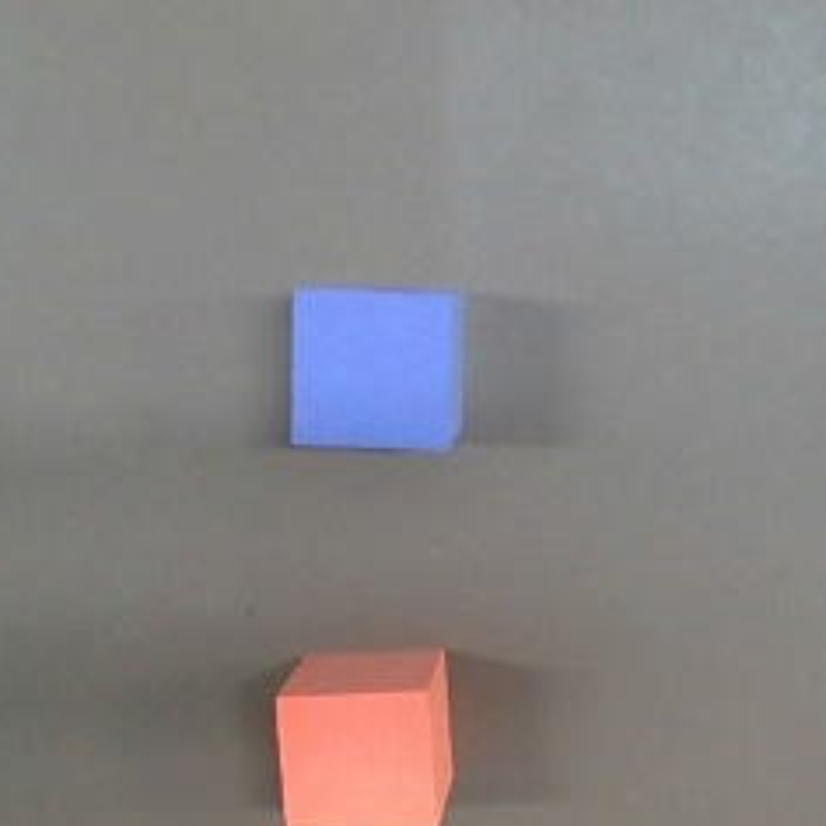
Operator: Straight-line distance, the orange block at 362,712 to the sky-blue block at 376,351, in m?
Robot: It's about 0.143 meters.
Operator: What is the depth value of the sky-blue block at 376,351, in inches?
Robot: Maybe 20.2 inches.
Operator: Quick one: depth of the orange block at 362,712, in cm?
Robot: Roughly 53.8 centimeters from the viewpoint.
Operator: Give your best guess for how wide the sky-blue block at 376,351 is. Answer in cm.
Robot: 6.4 centimeters, roughly.
